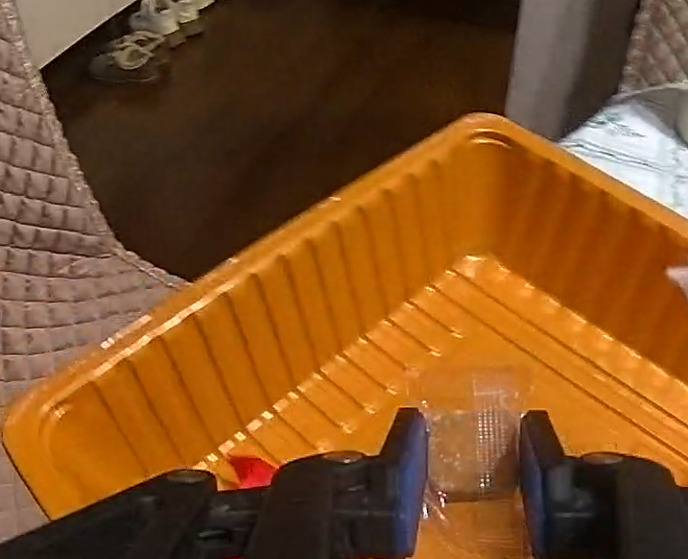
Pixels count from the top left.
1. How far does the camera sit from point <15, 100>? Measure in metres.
0.653 m
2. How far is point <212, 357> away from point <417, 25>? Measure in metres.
2.026 m
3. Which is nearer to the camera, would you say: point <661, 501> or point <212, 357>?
point <661, 501>
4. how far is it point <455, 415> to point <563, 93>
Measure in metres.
1.378 m
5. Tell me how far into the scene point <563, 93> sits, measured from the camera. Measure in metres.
1.386 m
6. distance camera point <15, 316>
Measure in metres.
0.728 m
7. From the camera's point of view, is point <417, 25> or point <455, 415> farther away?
point <417, 25>
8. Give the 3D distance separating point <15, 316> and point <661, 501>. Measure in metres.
0.760 m
